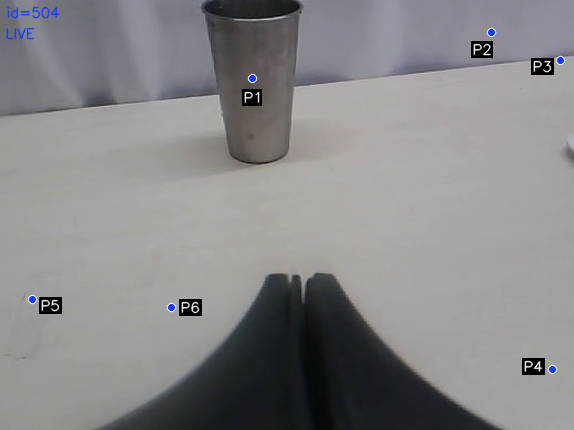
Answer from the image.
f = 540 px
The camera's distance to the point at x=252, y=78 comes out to 18.4 inches.
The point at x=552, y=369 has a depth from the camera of 12.5 inches.
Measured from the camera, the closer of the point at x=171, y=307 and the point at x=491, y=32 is the point at x=171, y=307.
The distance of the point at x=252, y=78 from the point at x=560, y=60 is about 19.6 inches.
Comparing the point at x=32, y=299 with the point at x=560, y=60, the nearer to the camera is the point at x=32, y=299.
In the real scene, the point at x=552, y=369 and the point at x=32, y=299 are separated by 13.2 inches, point to point.
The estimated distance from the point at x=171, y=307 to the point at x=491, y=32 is 23.2 inches.
